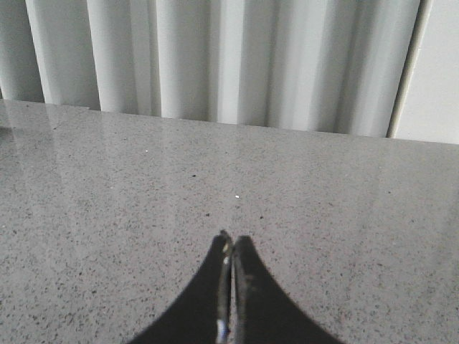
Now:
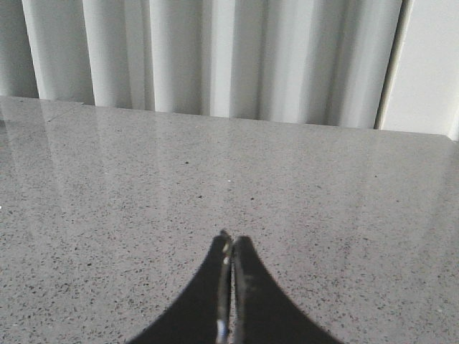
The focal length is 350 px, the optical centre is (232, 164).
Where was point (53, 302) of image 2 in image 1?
[57, 335]
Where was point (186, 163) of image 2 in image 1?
[193, 176]
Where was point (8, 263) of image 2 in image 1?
[12, 290]
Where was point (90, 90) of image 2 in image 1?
[96, 95]
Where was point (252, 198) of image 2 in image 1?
[261, 217]
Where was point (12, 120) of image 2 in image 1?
[17, 128]
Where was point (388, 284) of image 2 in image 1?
[404, 318]
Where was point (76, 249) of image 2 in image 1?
[80, 274]
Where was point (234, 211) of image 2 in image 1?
[243, 231]
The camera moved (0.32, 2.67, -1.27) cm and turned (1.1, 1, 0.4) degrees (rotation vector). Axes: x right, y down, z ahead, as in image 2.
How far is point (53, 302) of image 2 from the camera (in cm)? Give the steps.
In image 1: (57, 335)
Lens distortion: small
With the camera's turn undone = (57, 335) rotated by (-1.1, -1, -0.4) degrees = (49, 346)
Disparity in y = 346 - 302 = 44 px
Pixels from centre = 346 - 164 = 182 px
Depth = (focal length * move down - pixels from centre * move ahead) / disparity = (350 * 2.67 - 182 * (-1.27)) / 44 = (934.5 - (-231.14)) / 44 = 1165.64 / 44 = 26.5 cm
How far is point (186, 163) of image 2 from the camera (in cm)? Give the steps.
In image 1: (193, 176)
Lens distortion: small
With the camera's turn undone = (193, 176) rotated by (-1.1, -1, -0.4) degrees = (187, 183)
Disparity in y = 183 - 163 = 20 px
Pixels from centre = 183 - 164 = 19 px
Depth = (focal length * move down - pixels from centre * move ahead) / disparity = (350 * 2.67 - 19 * (-1.27)) / 20 = (934.5 - (-24.13)) / 20 = 958.63 / 20 = 47.9 cm
